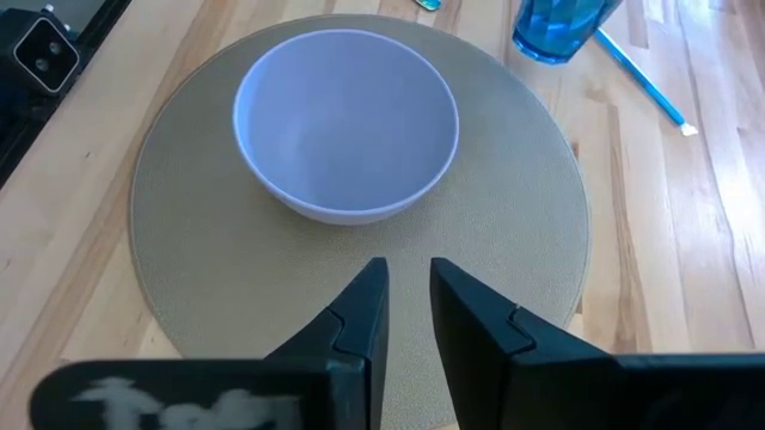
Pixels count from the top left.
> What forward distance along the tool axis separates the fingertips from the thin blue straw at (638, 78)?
~13.3 in.
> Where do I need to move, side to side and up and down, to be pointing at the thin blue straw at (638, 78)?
Right 10.4 in, then up 1.7 in.
